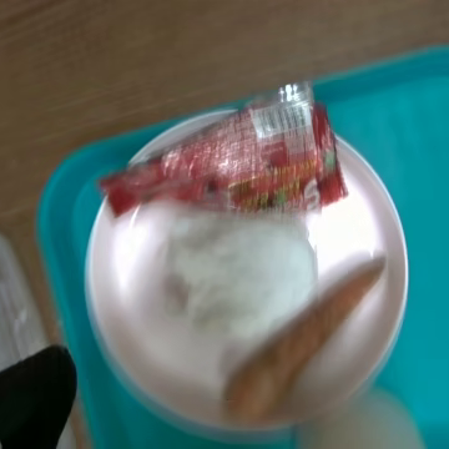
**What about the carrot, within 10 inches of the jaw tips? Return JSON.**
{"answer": true}

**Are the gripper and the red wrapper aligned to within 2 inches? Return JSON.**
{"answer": true}

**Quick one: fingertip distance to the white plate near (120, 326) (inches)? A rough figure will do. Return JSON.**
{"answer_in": 7}

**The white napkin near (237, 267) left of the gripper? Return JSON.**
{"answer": true}

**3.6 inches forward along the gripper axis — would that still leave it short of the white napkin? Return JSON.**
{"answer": true}

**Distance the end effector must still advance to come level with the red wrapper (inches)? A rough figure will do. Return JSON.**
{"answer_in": 6}

